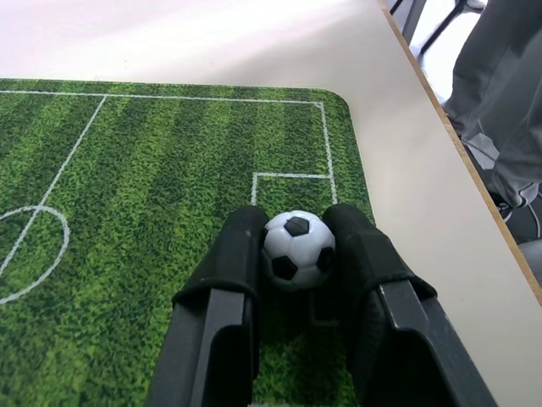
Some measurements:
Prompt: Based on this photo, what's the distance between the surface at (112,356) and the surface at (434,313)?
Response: 7.9 cm.

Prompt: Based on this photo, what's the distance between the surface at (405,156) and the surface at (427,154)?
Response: 1.0 cm.

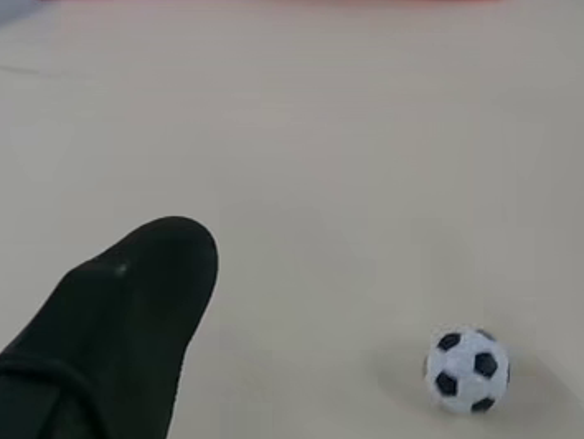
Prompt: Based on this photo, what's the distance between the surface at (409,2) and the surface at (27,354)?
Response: 43.5 cm.

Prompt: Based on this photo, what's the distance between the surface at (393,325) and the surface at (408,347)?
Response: 0.9 cm.

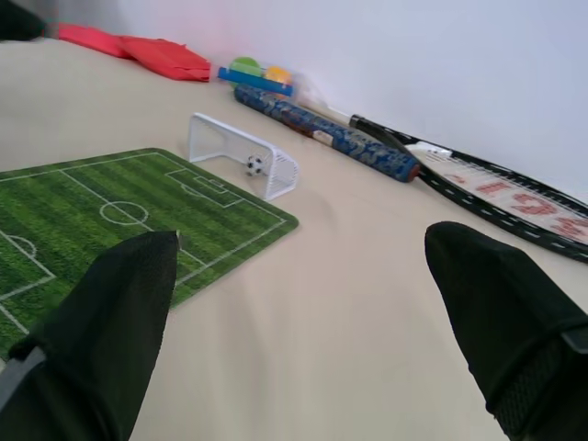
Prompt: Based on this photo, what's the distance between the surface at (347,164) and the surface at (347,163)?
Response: 0.6 cm.

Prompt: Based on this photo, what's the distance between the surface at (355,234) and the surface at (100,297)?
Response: 29.4 cm.

